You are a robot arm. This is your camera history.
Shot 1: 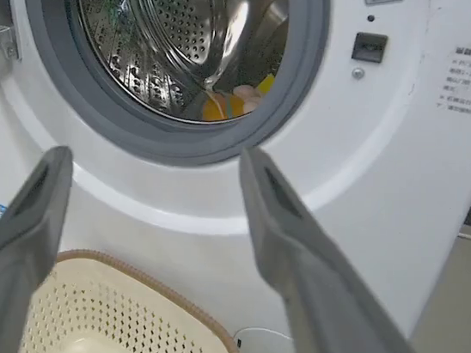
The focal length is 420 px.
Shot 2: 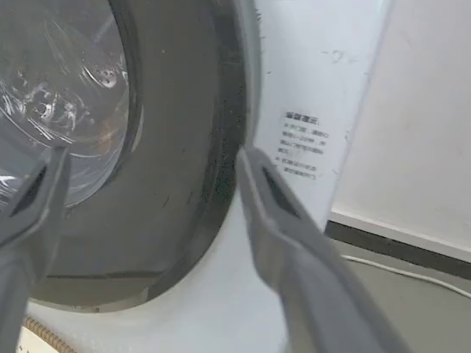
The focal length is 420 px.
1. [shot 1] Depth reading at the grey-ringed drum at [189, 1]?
75.5 centimeters
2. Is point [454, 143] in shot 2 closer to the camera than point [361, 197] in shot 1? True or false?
False
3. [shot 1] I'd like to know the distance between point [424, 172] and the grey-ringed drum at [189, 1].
55.5 centimeters
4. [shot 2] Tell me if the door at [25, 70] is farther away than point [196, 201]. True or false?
True
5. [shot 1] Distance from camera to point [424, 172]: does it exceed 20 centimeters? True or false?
True
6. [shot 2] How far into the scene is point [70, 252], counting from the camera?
37.0 centimeters
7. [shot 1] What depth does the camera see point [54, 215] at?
8.7 centimeters
